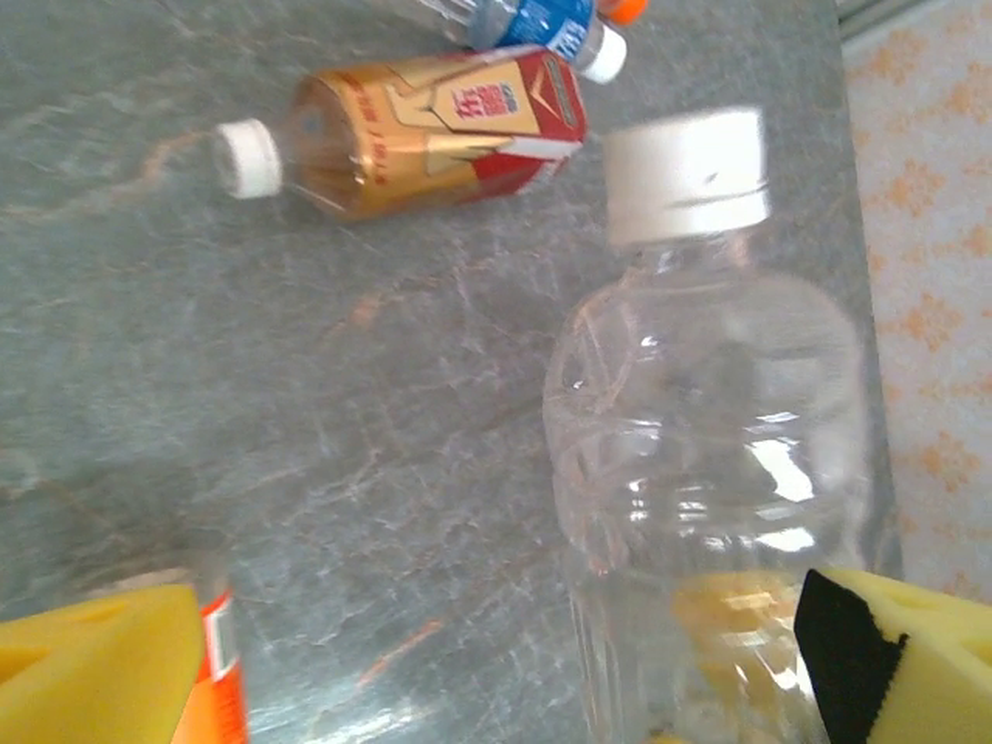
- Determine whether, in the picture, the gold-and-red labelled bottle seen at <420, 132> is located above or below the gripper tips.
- above
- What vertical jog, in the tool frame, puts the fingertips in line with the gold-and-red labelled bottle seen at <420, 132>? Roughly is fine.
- 5 centimeters up
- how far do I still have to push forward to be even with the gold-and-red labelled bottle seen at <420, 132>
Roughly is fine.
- 22 centimeters
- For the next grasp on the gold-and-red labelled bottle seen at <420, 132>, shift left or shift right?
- left
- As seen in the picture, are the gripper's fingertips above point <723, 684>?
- yes
